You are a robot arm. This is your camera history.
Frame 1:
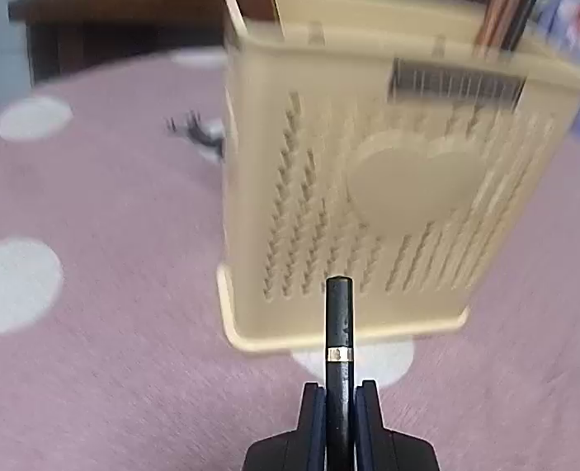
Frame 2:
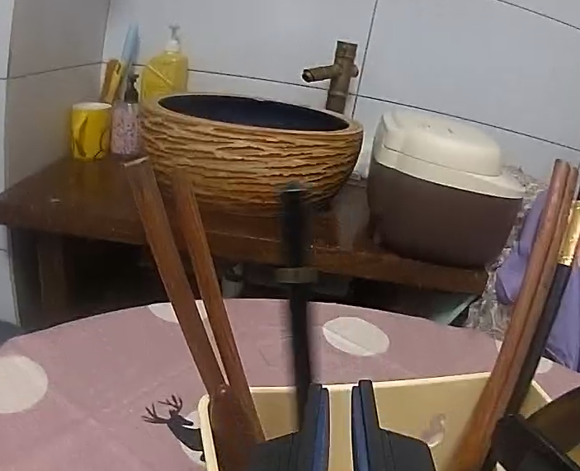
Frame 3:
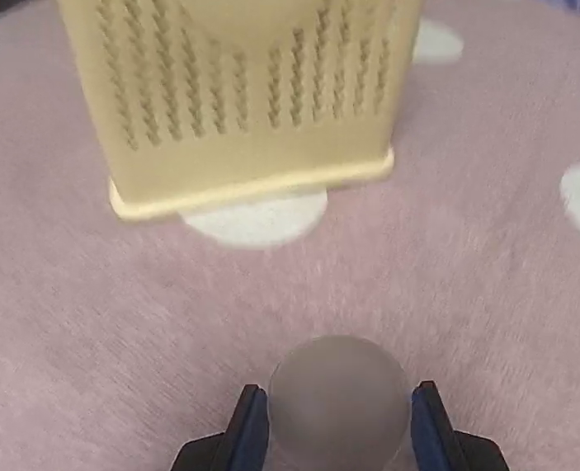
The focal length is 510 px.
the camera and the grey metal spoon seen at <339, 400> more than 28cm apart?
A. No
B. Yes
A. No

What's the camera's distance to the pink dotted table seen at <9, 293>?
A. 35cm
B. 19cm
B. 19cm

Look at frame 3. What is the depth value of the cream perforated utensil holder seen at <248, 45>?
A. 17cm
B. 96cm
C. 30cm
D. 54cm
A. 17cm

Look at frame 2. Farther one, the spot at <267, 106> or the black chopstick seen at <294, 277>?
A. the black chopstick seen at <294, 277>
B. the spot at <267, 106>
B. the spot at <267, 106>

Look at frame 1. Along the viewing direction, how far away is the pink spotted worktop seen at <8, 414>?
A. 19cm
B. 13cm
A. 19cm

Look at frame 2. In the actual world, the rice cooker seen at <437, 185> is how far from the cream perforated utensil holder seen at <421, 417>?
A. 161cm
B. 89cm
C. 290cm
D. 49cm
D. 49cm

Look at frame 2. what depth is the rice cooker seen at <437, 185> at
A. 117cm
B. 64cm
B. 64cm

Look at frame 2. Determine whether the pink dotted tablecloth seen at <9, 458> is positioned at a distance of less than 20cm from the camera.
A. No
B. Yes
A. No

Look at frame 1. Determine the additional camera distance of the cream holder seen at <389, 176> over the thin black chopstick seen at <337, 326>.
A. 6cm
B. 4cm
A. 6cm

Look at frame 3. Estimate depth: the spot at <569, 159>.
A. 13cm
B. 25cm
B. 25cm

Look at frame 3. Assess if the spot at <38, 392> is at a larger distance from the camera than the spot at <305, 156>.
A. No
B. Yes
A. No

